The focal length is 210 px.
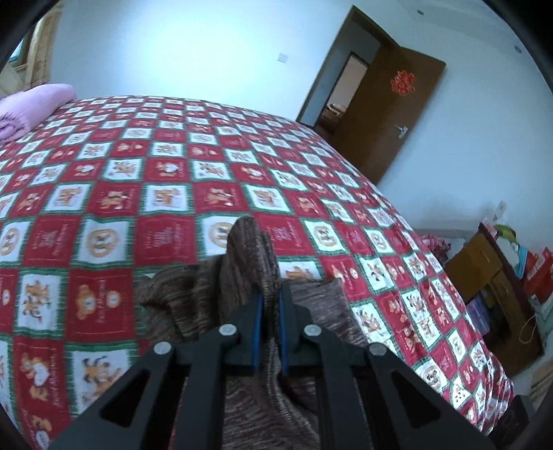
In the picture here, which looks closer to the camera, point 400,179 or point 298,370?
point 298,370

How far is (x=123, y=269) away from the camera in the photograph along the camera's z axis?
0.716ft

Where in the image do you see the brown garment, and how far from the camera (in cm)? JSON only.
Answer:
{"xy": [249, 263], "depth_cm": 11.2}

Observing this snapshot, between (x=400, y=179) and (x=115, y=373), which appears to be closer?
(x=115, y=373)

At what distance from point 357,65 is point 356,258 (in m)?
4.583

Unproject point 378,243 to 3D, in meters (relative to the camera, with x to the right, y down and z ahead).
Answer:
(0.267, 0.018, 0.474)

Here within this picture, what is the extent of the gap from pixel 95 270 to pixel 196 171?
28.8cm

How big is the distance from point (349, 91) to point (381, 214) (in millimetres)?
4247

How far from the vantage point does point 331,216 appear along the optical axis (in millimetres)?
465

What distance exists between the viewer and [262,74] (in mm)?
1542

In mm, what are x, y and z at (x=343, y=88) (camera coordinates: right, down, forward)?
(1483, -2961, 3324)

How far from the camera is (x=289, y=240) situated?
13.91 inches

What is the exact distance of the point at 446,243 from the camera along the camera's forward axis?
4.629ft

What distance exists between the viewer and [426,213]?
5.471 ft

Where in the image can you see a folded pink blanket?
(31,107)

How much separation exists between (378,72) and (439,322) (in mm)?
2807

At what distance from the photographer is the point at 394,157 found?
1.879 metres

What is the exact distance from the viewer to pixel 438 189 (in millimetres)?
1524

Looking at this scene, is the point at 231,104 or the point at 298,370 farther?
the point at 231,104

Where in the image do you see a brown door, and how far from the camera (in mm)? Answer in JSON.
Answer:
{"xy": [384, 114], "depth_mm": 1878}
